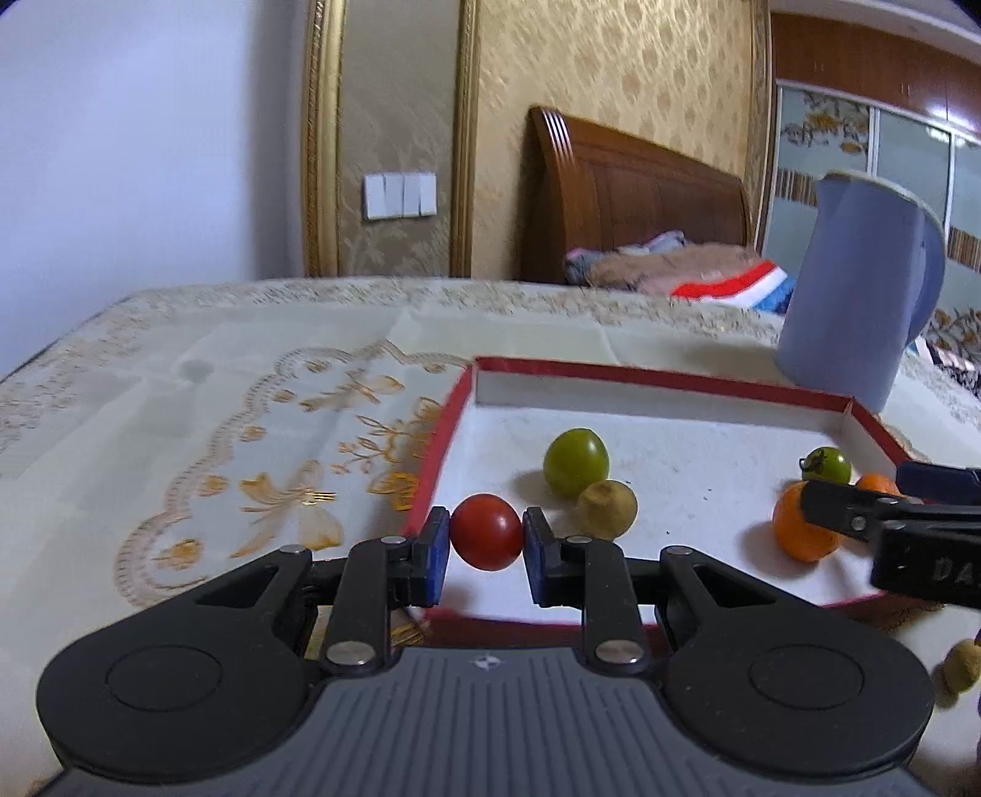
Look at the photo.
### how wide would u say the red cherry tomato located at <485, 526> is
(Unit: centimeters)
2.3 centimeters.

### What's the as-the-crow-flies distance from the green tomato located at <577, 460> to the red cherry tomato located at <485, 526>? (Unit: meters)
0.092 meters.

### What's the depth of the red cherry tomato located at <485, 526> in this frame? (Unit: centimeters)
14.1 centimeters.

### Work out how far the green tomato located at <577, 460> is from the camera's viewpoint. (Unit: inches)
8.7 inches.

